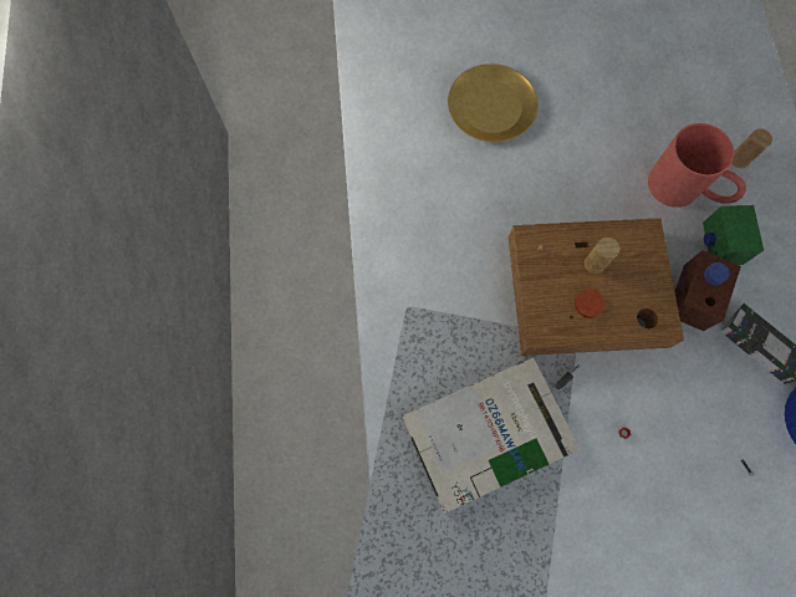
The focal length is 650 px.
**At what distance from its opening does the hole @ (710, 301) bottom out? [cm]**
2 cm

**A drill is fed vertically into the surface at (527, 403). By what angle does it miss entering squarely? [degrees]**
0°

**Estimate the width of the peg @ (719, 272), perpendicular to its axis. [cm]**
3 cm

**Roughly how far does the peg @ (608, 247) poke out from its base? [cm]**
6 cm

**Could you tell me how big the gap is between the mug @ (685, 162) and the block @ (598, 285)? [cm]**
5 cm

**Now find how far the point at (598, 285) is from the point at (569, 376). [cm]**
12 cm

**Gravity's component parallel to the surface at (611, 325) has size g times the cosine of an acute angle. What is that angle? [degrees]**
90°

